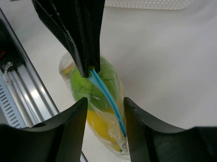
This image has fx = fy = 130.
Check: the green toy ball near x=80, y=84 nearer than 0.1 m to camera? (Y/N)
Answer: N
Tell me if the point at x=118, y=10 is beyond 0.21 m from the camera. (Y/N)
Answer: Y
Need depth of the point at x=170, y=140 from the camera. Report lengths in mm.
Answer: 46 mm, roughly.
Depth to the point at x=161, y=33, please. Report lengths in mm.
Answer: The camera is 383 mm from the point at x=161, y=33.
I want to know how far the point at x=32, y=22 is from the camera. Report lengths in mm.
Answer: Roughly 428 mm.
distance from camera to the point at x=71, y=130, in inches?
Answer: 3.3 in.
